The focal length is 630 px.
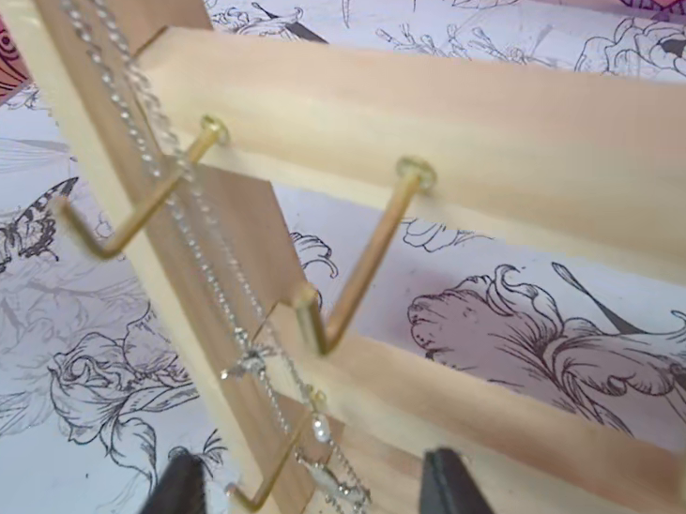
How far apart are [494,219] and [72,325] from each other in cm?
28.1

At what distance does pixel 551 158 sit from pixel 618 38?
0.323 metres

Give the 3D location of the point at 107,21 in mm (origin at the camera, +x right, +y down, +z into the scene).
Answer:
(-41, -39, 104)

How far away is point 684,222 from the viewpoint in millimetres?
80

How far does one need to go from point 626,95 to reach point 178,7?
0.272 ft

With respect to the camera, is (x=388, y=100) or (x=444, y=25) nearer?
(x=388, y=100)

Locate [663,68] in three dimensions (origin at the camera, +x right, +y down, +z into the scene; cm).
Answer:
(17.1, -9.6, 33.7)

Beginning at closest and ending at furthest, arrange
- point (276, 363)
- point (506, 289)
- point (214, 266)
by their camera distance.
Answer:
1. point (214, 266)
2. point (276, 363)
3. point (506, 289)

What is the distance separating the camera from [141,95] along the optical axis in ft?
0.372

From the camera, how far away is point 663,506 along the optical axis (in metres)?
0.137

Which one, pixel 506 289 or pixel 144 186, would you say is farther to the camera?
pixel 506 289

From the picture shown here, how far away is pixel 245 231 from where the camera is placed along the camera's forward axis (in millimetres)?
154

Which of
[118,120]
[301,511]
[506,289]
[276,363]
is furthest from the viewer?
[506,289]

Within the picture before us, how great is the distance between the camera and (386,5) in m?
0.436

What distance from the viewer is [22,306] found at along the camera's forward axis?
1.115ft

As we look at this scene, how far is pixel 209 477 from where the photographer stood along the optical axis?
26.5cm

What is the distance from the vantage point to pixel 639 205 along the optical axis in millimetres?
81

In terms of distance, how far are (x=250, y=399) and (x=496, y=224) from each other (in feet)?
0.342

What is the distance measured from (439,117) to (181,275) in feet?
0.253

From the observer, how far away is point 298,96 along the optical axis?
0.323 ft

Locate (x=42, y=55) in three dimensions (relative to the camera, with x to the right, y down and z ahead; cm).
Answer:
(-5.2, -3.3, 10.3)

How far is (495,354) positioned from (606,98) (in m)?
0.196

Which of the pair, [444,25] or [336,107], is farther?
[444,25]
